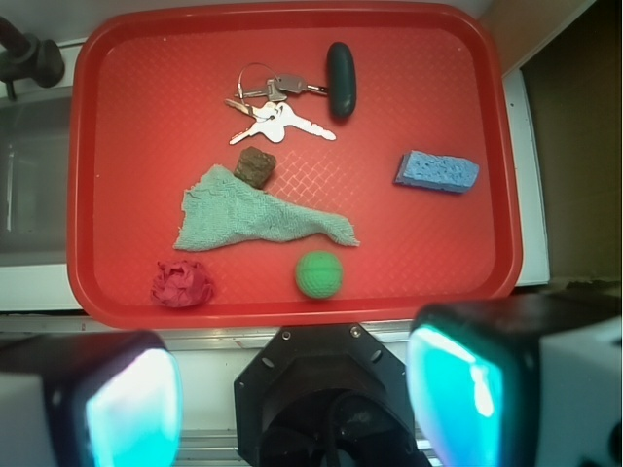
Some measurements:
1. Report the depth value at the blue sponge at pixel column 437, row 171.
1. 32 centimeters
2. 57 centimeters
1.
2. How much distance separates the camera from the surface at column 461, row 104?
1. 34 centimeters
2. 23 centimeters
1.
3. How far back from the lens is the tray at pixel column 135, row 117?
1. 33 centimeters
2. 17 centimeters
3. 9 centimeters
1.
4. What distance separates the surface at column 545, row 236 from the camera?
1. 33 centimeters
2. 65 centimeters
1.
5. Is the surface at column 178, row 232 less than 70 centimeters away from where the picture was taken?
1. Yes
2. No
1.
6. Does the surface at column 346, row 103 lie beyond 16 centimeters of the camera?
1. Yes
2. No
1.
